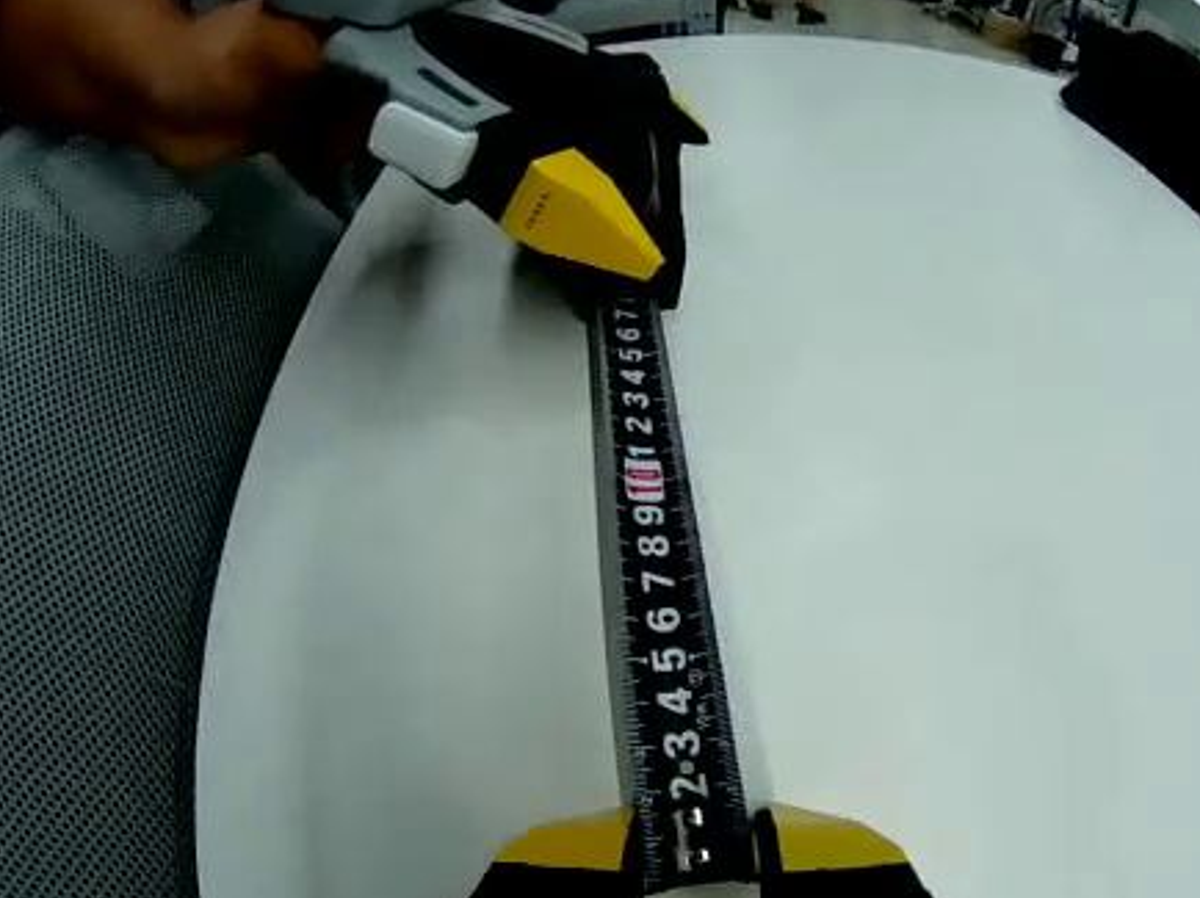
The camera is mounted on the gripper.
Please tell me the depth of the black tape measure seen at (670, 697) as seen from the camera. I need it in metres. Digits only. 0.127
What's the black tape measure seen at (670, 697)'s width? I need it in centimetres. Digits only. 2.4
